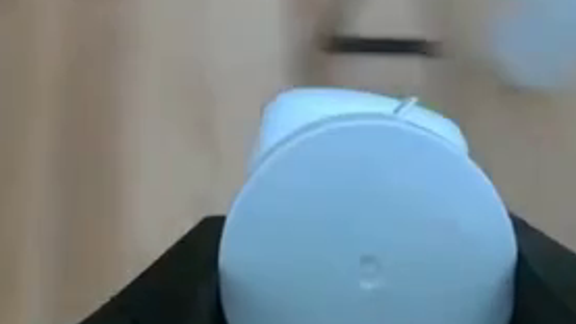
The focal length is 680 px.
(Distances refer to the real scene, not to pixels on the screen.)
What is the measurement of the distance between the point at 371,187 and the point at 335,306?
0.016m

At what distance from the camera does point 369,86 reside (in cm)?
38.6

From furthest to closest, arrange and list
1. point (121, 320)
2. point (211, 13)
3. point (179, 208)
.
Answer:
point (211, 13)
point (179, 208)
point (121, 320)

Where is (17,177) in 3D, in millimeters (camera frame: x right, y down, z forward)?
(-137, 8, 336)

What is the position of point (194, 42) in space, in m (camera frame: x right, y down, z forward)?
(-0.053, -0.068, 0.378)

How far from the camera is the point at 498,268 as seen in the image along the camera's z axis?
87mm

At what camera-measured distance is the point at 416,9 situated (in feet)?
1.348

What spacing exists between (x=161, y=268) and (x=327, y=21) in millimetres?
330

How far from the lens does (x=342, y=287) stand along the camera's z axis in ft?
0.289

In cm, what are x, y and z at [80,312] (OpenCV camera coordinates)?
(-9.9, 7.2, 32.0)

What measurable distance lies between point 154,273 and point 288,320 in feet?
0.062

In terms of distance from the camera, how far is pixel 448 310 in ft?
0.290

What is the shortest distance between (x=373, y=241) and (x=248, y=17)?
31.9 cm

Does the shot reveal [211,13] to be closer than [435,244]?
No

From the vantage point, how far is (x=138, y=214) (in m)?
0.340

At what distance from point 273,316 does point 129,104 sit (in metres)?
0.287

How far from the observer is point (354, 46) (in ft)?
1.293

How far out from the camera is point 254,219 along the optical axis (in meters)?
0.087

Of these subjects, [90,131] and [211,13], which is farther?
[211,13]

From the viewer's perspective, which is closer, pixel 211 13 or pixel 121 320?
pixel 121 320

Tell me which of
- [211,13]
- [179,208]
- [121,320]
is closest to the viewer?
[121,320]

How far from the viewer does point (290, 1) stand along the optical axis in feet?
1.306

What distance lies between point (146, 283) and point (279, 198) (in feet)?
0.066
